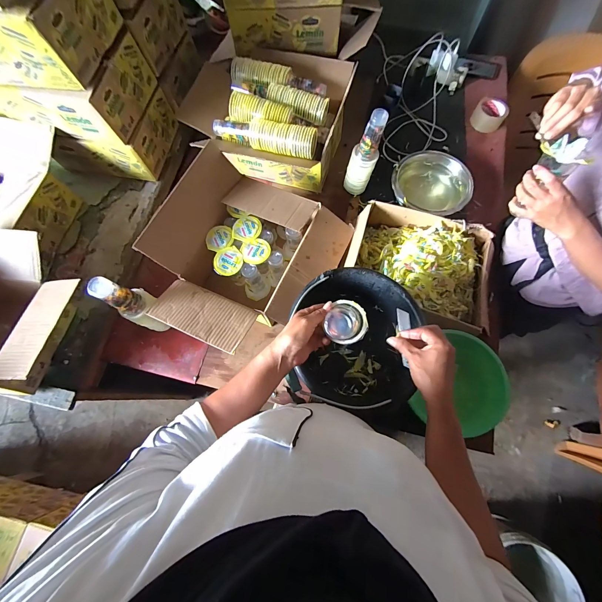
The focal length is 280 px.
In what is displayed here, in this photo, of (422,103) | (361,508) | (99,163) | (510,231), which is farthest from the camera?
(422,103)

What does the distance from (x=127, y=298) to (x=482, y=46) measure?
71.04 inches

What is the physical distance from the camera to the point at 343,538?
18.8cm

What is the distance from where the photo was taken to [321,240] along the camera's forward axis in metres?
0.739

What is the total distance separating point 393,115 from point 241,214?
65.7cm

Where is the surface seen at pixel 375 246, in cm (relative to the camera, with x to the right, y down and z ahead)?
(20.7, -15.2, 78.4)

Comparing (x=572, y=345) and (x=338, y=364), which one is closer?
(x=338, y=364)

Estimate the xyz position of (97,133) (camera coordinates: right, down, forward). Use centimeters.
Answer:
(-53.9, -44.4, 74.7)

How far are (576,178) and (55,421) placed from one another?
204.1 cm

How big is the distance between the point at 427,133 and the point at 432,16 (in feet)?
2.225

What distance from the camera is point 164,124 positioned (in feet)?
2.884

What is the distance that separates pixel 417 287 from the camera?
70.7 cm

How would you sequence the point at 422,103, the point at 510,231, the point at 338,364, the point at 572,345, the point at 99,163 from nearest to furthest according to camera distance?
1. the point at 338,364
2. the point at 510,231
3. the point at 99,163
4. the point at 422,103
5. the point at 572,345

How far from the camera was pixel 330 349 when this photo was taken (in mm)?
628

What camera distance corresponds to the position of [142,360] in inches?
29.76

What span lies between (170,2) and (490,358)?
1.278m

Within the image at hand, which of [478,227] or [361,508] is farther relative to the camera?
[478,227]

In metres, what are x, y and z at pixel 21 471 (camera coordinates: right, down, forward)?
(-1.163, 0.710, 1.175)

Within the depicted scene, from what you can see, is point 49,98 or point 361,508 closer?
point 361,508

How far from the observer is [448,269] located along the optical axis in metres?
0.692

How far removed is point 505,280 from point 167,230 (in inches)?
34.27

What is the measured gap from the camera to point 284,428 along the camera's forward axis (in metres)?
0.289

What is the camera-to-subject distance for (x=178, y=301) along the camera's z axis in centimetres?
65.0
